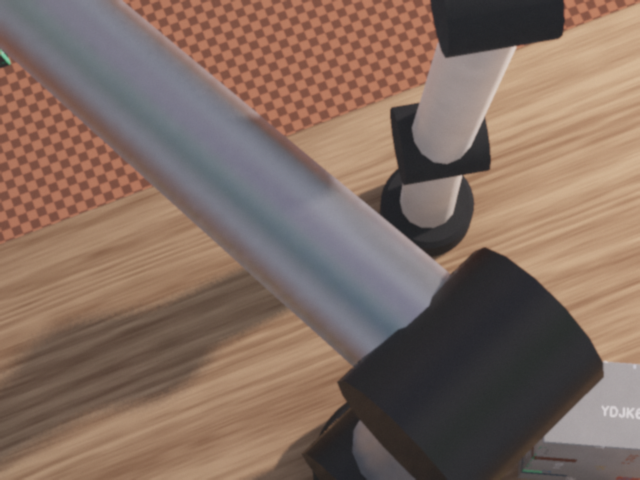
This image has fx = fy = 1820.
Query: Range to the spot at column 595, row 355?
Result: ~3.1 feet
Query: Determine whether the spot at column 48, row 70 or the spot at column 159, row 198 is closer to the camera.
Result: the spot at column 48, row 70
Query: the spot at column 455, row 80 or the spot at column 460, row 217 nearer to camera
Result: the spot at column 455, row 80
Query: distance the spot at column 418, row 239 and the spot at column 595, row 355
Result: ~1.7 feet
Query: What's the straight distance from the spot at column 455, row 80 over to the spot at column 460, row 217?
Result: ~1.3 feet
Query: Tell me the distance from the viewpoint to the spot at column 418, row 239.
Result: ~4.7 feet
